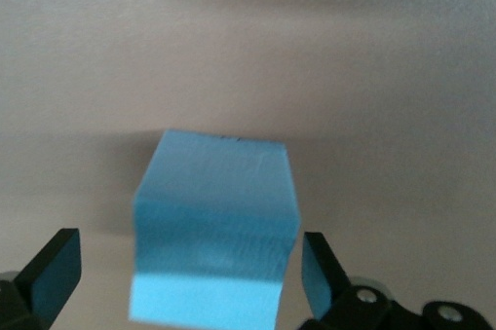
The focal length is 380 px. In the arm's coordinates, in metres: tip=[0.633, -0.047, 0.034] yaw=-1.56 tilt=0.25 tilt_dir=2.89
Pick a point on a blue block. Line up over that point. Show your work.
Blue block: pixel (217, 213)
Going straight down, the gripper lands at: (191, 253)
Error right in the image ≈ 0.012 m
Error up in the image ≈ 0.035 m
Image right, in the arm's axes = (cos(yaw), sin(yaw)) = (cos(-1.56), sin(-1.56)) = (0.011, -1.000)
Image up, in the arm's axes = (-sin(yaw), cos(yaw)) = (1.000, 0.011)
Move = error right × image right + error up × image up = 0.012 × (0.011, -1.000) + 0.035 × (1.000, 0.011) = (0.035, -0.012) m
New position = tip + move = (0.633, -0.047) + (0.035, -0.012) = (0.668, -0.059) m
Distance to move = √(0.035² + (-0.012)²) = 0.037 m
Already lined up (within 0.02 m)? 0.037 ≥ 0.02, so no
